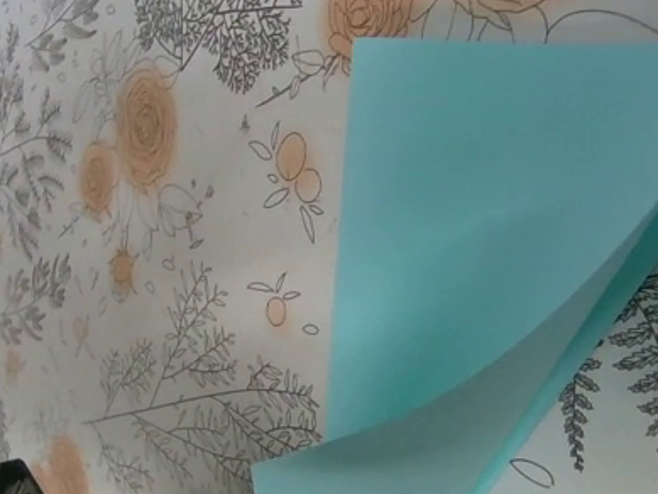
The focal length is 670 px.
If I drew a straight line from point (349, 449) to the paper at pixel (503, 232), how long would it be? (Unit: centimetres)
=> 5.4
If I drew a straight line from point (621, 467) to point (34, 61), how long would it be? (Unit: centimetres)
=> 28.3
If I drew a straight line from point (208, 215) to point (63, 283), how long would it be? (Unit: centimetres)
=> 11.7
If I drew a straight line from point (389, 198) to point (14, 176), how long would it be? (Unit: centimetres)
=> 24.0
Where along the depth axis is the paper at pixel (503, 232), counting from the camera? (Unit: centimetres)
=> 13.0
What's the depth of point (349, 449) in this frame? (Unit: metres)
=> 0.134
